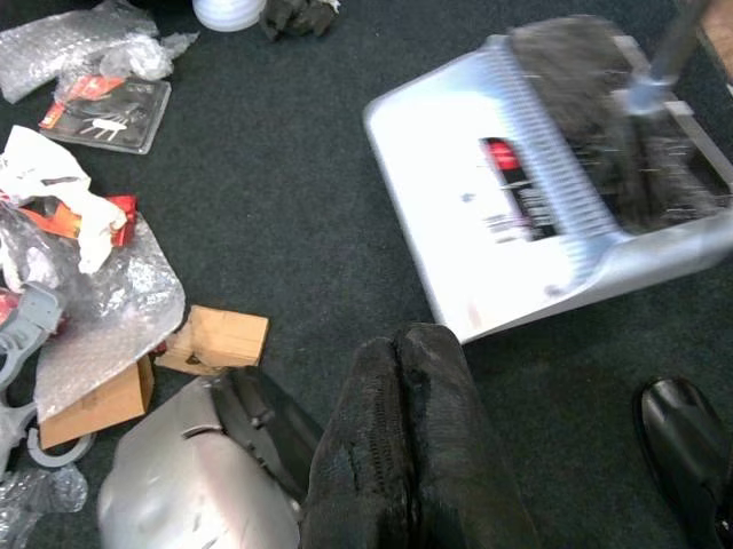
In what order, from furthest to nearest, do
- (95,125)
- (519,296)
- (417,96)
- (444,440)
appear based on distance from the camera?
(95,125), (417,96), (519,296), (444,440)

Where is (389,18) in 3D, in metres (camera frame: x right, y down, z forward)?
(0.024, -0.327, 0.593)

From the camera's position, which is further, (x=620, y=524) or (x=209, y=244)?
(x=209, y=244)

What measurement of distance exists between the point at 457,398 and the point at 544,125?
38.4cm

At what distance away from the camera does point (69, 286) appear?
47.9cm

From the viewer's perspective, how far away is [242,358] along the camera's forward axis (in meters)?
0.46

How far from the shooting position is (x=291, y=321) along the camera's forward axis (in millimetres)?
477

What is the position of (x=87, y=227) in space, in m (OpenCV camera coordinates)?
(-0.295, -0.049, 0.482)

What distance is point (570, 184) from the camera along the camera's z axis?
381 millimetres

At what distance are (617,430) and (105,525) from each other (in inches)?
16.75

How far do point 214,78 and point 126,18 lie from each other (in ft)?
0.50

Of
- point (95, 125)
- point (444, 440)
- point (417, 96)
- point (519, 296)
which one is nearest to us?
point (444, 440)

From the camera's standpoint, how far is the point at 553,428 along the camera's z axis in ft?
1.45

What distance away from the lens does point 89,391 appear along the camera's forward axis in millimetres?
443

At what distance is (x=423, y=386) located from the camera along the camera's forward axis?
7.2cm

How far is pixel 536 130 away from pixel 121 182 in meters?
0.46

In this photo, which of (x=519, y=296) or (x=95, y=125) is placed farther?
(x=95, y=125)

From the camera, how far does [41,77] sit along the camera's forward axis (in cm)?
59.4

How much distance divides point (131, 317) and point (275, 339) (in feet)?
0.49

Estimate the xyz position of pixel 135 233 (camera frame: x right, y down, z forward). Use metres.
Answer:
(-0.260, -0.045, 0.513)

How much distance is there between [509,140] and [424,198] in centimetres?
9.6

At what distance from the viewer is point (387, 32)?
0.59 m

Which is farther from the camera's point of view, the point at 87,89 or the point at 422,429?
the point at 87,89
